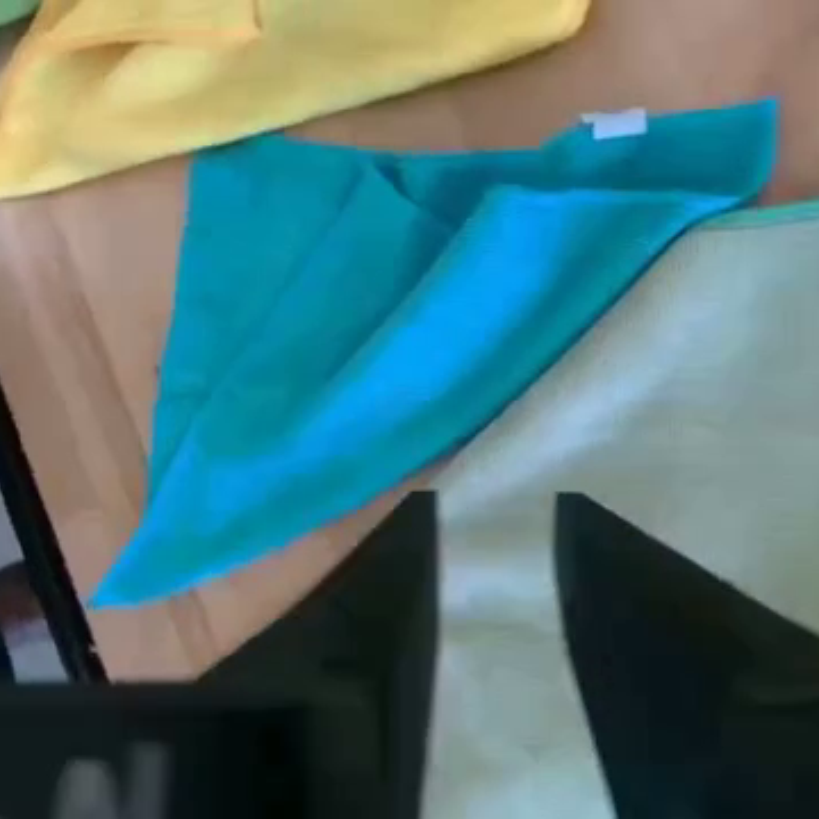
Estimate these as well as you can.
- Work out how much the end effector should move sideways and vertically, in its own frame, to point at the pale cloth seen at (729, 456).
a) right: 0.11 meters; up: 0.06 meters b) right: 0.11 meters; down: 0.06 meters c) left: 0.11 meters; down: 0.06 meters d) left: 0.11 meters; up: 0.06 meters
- b
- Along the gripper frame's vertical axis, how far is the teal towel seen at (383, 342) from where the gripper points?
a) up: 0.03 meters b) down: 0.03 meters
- b
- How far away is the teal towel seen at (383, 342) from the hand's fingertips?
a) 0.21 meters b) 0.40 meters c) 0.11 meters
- a
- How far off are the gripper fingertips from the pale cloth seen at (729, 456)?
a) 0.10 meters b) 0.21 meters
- b
